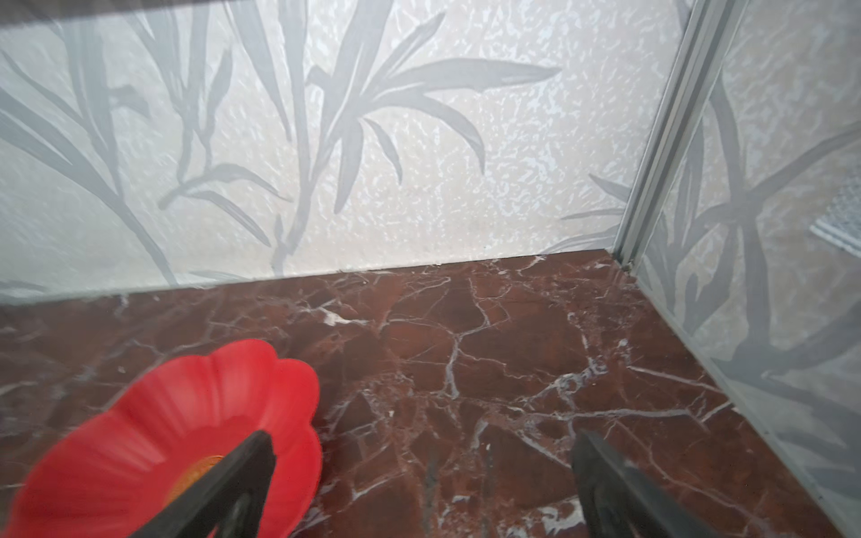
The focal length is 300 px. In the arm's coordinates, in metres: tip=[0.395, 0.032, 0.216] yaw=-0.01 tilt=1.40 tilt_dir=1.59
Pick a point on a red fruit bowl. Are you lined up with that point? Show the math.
Red fruit bowl: pixel (139, 453)
Going straight down, the gripper lands: below the image
Offset right in the image ≈ -0.304 m
Offset up in the image ≈ 0.097 m
Image right, in the arm's axes = (cos(yaw), sin(yaw)) = (cos(-0.01), sin(-0.01)) = (1.000, -0.010)
Image up, in the arm's axes = (-sin(yaw), cos(yaw)) = (0.010, 1.000)
Move = offset right × image right + offset up × image up = -0.304 × (1.000, -0.010) + 0.097 × (0.010, 1.000) = (-0.303, 0.100) m
Goal = tip + move = (0.395, 0.032) + (-0.303, 0.100) = (0.092, 0.132) m
Distance to move = √((-0.303)² + 0.100²) = 0.319 m
Lined up (within 0.02 m)? 0.319 ≥ 0.02, so no
